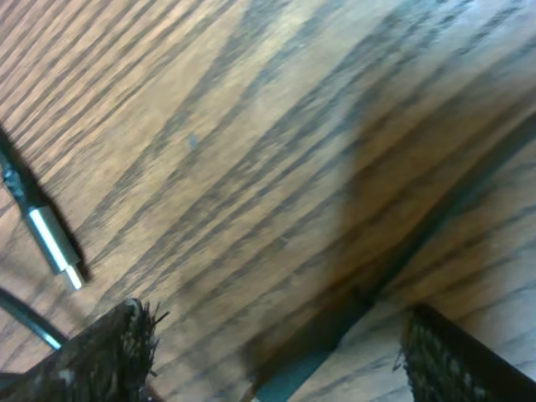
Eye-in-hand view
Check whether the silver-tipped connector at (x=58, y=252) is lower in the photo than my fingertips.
no
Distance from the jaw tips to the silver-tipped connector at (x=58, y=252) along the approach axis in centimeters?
approximately 3.4 centimetres
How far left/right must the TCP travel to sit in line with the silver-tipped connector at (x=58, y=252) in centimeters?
left: 7.1 centimetres
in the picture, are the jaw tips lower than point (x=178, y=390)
no
